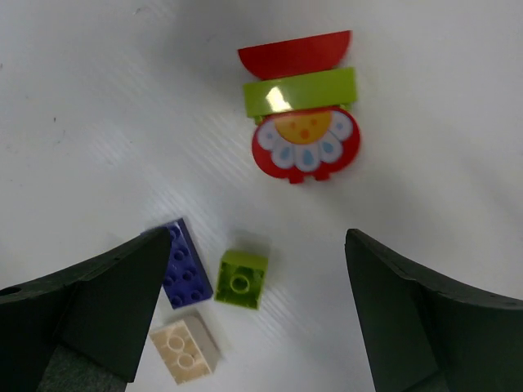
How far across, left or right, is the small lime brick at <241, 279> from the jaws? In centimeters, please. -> 1.3 cm to the left
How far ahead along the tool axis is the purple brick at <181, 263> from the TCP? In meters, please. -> 0.028 m
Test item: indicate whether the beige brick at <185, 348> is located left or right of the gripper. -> left
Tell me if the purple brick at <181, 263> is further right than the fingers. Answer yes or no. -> no
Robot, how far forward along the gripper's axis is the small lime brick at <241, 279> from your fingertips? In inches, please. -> 0.6 in
